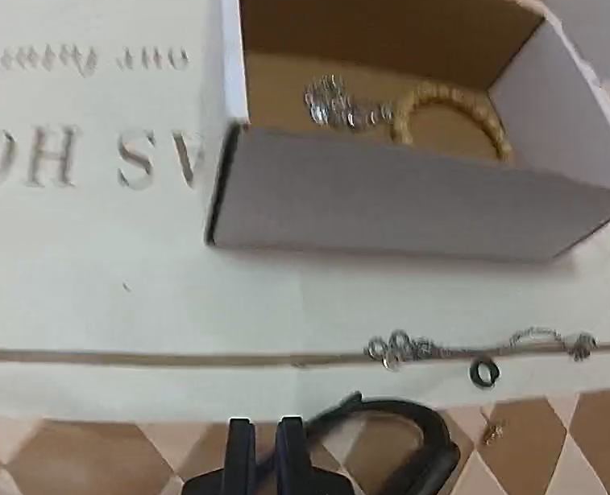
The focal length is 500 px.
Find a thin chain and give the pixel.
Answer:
(478, 350)

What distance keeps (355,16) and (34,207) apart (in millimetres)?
175

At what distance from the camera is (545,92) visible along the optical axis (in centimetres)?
23.7

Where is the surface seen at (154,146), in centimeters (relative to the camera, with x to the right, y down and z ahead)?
(-6.4, -4.5, 20.4)

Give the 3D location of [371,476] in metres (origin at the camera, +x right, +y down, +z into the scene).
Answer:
(0.026, 0.084, 0.168)

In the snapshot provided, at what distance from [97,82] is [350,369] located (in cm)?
17.2

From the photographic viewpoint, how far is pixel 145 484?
14.5 centimetres

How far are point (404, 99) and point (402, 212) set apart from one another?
101 millimetres

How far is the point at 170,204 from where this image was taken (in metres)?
0.193

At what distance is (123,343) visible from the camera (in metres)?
0.164

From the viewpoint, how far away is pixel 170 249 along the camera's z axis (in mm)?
185

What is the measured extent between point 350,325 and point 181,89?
0.133 meters

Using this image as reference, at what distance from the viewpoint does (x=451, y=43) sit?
0.820ft

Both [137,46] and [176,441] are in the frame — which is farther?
[137,46]

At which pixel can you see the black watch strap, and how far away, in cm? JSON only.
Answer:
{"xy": [401, 441], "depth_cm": 17.7}

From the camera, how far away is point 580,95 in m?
0.214

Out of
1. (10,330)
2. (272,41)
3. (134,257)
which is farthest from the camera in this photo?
(272,41)

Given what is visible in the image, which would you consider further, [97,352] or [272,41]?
[272,41]

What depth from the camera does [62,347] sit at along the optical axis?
15.7 centimetres
